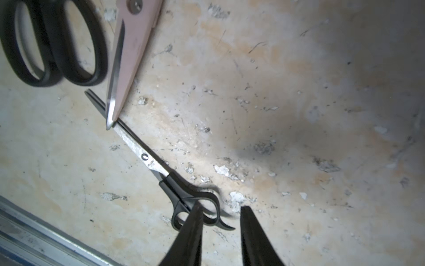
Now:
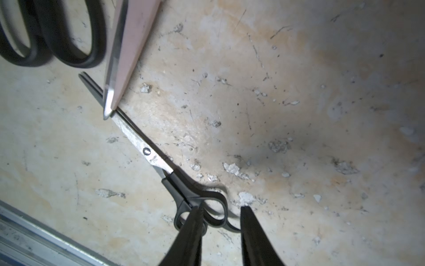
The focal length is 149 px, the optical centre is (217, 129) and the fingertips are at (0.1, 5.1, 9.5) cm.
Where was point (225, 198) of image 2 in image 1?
[218, 198]
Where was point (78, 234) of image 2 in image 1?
[85, 235]
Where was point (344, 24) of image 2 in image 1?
[312, 37]
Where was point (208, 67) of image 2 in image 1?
[195, 80]
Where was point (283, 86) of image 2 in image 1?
[263, 93]
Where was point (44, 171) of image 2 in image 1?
[55, 178]
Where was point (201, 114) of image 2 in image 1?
[192, 121]
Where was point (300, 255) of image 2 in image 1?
[292, 251]
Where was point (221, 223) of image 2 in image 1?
[214, 221]
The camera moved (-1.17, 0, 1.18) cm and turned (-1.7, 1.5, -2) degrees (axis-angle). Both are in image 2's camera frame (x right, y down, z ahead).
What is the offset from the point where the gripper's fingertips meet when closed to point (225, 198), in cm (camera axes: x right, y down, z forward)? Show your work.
In image 1: (218, 198)
Lens distortion: small
Without the rotation = (218, 198) rotated by (1.7, -1.5, 2) degrees = (212, 193)
Shift in x = 212 - 225 = -13 px
Pixels from centre = 212 - 217 = -5 px
Depth = (focal length × move right - pixels from centre × move ahead) / shift = (149 × (-1.17) - (-5) × 1.18) / (-13) = (-174.33 - (-5.9)) / (-13) = -168.43 / (-13) = 13.0 cm
Right of the camera ≈ 0.7 cm
Down from the camera ≈ 5.5 cm
Offset = (right, down, depth) - fingertips = (0.7, 5.5, 13.0) - (0.1, 5.1, 9.5) = (0.6, 0.4, 3.5) cm
Between the fingers? no
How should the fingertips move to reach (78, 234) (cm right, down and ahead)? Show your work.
In image 1: (85, 235)
Lens distortion: small
Without the rotation = (85, 235) rotated by (1.7, -1.5, 2) degrees = (77, 226)
Shift in y = 226 - 234 = -8 px, too small to triangulate
Estimated depth ≈ 14.9 cm
Right of the camera ≈ -14.0 cm
Down from the camera ≈ 9.7 cm
Offset = (right, down, depth) - fingertips = (-14.0, 9.7, 14.9) - (0.1, 5.1, 9.5) = (-14.1, 4.6, 5.4) cm
Between the fingers? no
